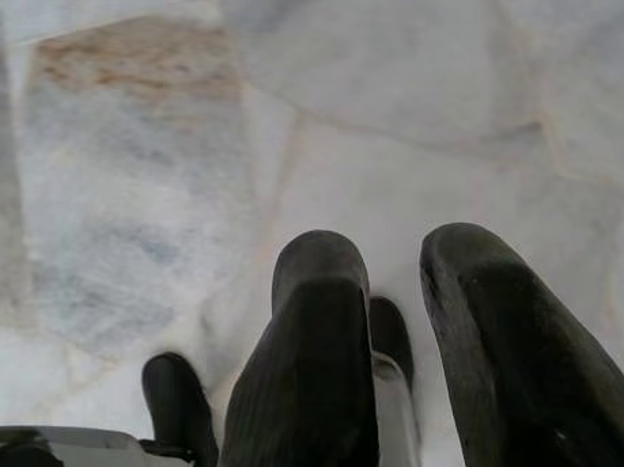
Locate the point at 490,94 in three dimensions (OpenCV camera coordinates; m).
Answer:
(0.201, -0.157, 0.606)

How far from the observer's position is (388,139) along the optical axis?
0.626 m

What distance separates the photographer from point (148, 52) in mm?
685

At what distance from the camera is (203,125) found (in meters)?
0.669

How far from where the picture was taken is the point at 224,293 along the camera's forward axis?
66.0 centimetres

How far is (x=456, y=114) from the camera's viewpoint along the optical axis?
0.612 meters

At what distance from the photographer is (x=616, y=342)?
57.7 cm

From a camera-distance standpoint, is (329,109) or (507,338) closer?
(507,338)

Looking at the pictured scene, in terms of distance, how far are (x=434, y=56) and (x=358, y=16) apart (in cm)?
10.1

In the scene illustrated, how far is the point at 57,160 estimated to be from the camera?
27.80 inches

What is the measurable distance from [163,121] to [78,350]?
0.307 meters

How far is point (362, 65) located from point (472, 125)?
0.145 metres

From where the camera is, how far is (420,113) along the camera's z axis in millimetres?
620

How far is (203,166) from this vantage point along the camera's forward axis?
0.668m

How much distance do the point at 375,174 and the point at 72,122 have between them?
1.283 feet

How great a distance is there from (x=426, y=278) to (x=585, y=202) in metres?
0.565

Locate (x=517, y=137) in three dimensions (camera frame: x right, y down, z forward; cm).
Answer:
(23.0, -10.7, 59.9)

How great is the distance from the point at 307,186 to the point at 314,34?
181 millimetres

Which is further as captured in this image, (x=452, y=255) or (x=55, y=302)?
(x=55, y=302)

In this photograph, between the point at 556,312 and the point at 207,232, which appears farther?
the point at 207,232

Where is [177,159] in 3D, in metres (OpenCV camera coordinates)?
(-0.164, -0.090, 0.675)
